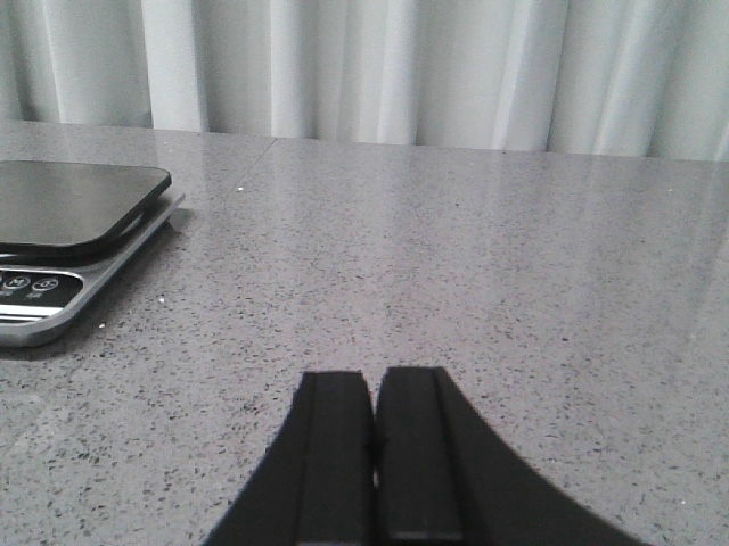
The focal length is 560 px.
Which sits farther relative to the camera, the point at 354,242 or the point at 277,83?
the point at 277,83

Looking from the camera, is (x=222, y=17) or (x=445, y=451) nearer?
(x=445, y=451)

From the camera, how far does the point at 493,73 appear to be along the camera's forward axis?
2.219 ft

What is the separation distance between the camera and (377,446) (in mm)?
89

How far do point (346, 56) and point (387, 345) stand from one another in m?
0.484

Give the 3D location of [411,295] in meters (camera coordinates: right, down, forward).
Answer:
(0.031, 0.022, 0.343)

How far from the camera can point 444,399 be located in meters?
0.095

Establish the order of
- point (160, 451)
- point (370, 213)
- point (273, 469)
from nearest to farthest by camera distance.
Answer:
point (273, 469) < point (160, 451) < point (370, 213)

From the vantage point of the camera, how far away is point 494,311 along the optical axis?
0.331m

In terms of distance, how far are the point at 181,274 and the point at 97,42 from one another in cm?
47.7

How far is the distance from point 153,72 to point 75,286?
473mm

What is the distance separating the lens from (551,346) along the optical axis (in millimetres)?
300

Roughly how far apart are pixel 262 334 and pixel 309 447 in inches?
8.60

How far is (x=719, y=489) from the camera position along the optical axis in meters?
0.216

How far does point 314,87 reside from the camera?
69.1cm

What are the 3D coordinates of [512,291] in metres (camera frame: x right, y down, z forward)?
(0.095, 0.020, 0.354)

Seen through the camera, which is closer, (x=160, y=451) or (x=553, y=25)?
(x=160, y=451)

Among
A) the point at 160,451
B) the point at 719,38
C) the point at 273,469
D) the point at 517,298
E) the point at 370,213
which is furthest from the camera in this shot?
the point at 719,38

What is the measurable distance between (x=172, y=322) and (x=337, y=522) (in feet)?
0.832

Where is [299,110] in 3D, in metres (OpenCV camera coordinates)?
(-0.076, -0.184, 0.695)

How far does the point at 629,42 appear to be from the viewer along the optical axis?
63.2 centimetres

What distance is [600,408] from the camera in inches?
10.07

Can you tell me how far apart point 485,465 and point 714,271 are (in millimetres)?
396
